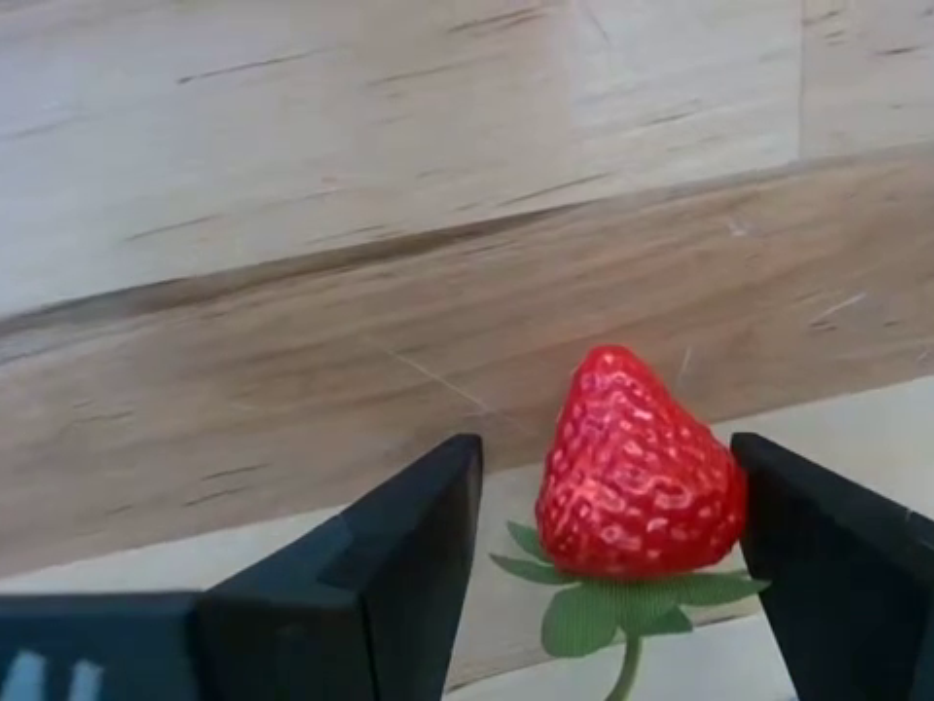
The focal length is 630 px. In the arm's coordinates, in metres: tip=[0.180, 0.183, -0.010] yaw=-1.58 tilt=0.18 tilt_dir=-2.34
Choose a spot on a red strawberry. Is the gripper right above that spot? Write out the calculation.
Red strawberry: at (641, 507)
Spot straight below the gripper: (606, 463)
Error right in the picture ≈ 0.000 m
Error up in the picture ≈ 0.009 m (measured in the arm's xy plane; from this camera angle, the point appears below the landing spot)
Picture right, in the arm's axes = (cos(yaw), sin(yaw)) = (cos(-1.58), sin(-1.58)) = (-0.009, -1.000)
Picture up, in the arm's axes = (-sin(yaw), cos(yaw)) = (1.000, -0.009)
Move = error right × picture right + error up × picture up = 0.000 × (-0.009, -1.000) + 0.009 × (1.000, -0.009) = (0.009, 0.000) m
New position = tip + move = (0.180, 0.183) + (0.009, 0.000) = (0.189, 0.183) m
Length of the move = √(0.009² + 0.000²) = 0.009 m
Lined up (within 0.02 m)? 0.009 < 0.02, so yes
